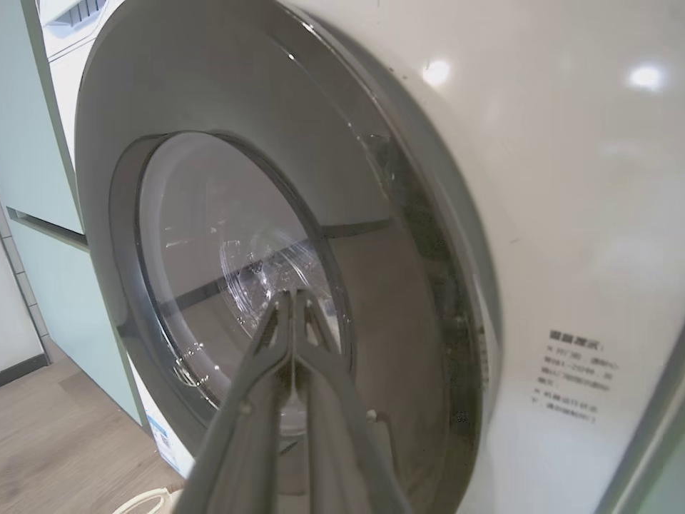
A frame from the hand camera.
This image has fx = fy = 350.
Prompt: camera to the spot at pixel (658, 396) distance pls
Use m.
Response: 0.149

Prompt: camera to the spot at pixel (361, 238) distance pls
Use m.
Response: 0.139

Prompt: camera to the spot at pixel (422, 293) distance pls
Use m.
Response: 0.134

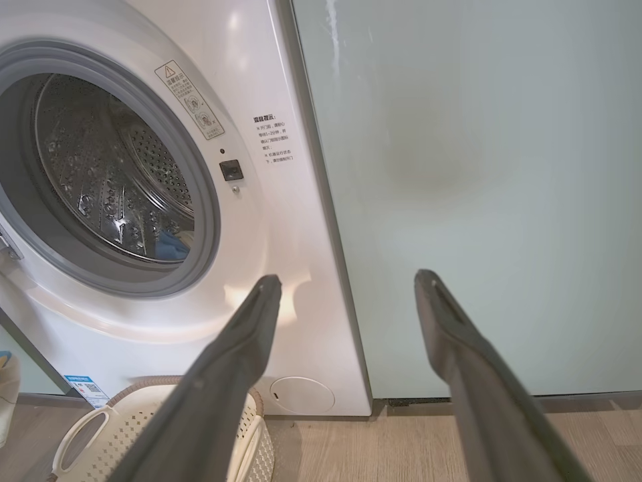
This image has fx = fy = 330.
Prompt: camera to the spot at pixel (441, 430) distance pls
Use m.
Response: 0.536

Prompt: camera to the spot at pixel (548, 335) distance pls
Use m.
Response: 0.403

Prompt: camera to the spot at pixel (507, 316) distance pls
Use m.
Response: 0.399

